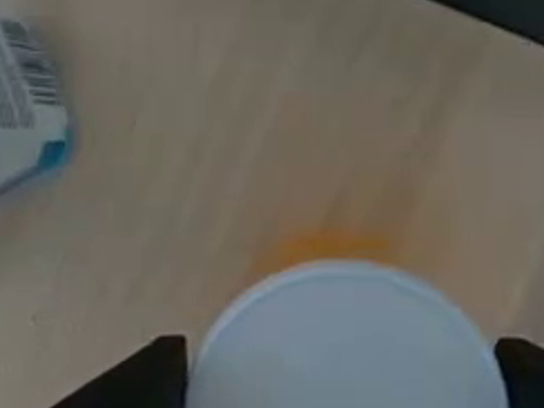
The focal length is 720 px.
**Question:** Estimate how far from the lens the spot at pixel (x=322, y=152) is.
**Answer:** Roughly 16.1 centimeters

**Question:** Compute the depth of the spot at pixel (x=125, y=30) in camera coordinates.
**Answer:** Roughly 16.2 centimeters

**Question:** i need the depth for the spot at pixel (x=377, y=210)
**Answer:** Roughly 16.2 centimeters

